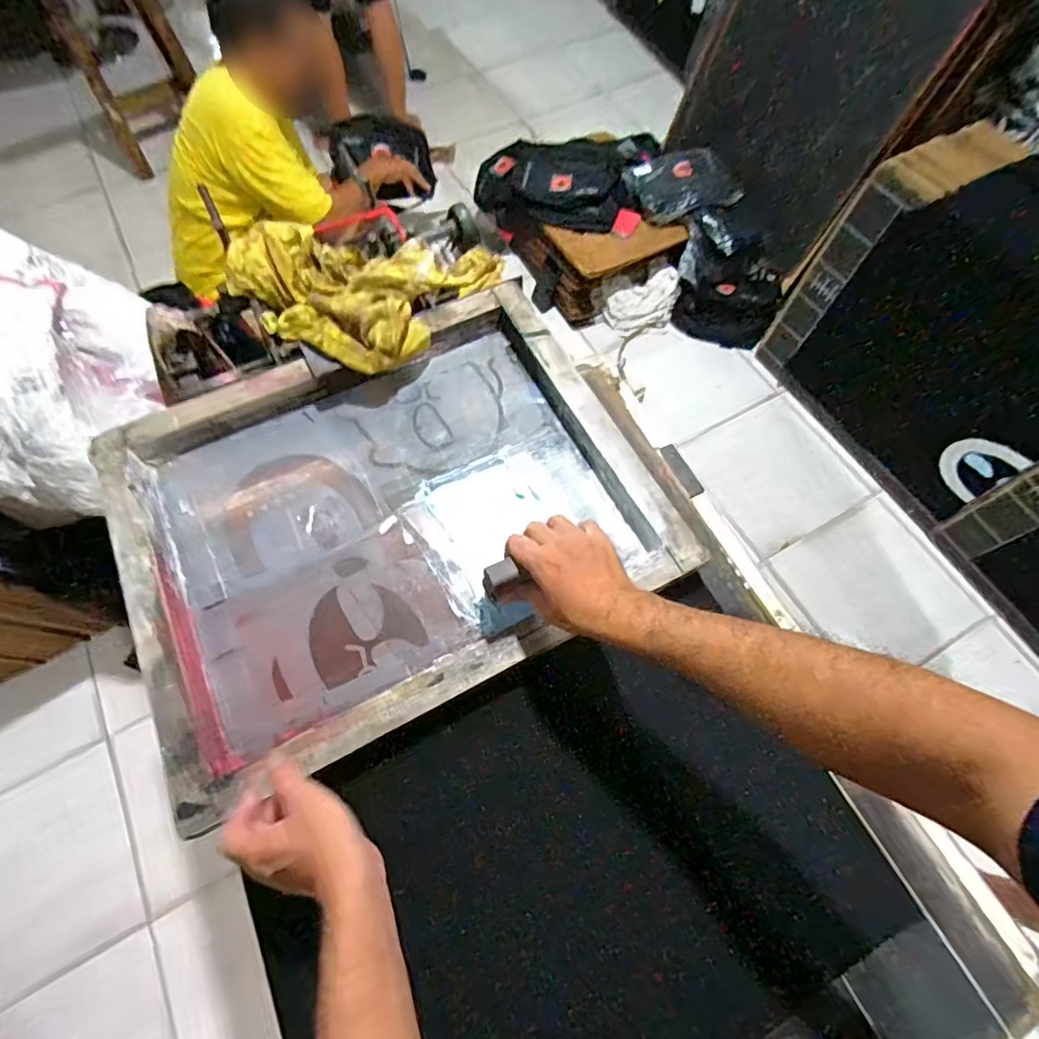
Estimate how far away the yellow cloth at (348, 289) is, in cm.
78.2
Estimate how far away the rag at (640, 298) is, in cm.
173.2
